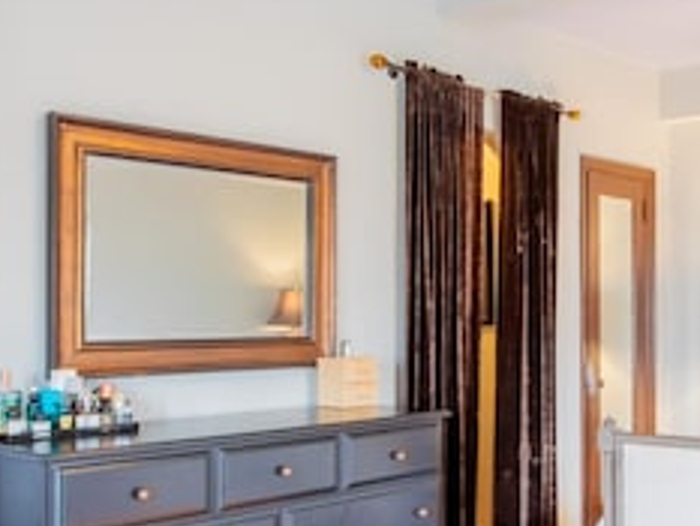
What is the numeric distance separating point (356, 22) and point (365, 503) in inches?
75.5

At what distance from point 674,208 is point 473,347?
199cm

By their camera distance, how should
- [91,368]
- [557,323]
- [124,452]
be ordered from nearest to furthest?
[124,452], [91,368], [557,323]

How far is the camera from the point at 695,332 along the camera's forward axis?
5782mm

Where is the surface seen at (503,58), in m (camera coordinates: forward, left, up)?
(4.86, -0.73, 0.95)

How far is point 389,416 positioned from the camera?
11.9ft

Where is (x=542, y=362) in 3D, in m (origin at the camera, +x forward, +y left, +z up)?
(4.82, -0.91, -0.47)

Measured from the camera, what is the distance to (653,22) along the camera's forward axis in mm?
4825

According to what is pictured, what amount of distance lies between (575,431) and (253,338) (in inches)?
82.0

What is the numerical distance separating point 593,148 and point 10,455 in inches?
135

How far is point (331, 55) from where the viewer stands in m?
4.17

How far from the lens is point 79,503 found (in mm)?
2826

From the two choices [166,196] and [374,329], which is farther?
[374,329]

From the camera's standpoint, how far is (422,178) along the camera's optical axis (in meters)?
4.36

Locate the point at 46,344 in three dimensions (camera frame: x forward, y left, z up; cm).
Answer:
(335, 89, -25)

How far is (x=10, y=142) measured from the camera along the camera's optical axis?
3.32 metres

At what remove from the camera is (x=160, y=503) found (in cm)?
297

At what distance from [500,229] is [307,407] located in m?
1.35

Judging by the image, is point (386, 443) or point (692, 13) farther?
point (692, 13)

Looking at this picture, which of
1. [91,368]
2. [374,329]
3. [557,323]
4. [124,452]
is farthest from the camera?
[557,323]

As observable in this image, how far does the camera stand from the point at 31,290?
3.34 metres

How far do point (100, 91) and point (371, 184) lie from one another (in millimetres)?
1166

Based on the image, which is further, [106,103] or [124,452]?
[106,103]
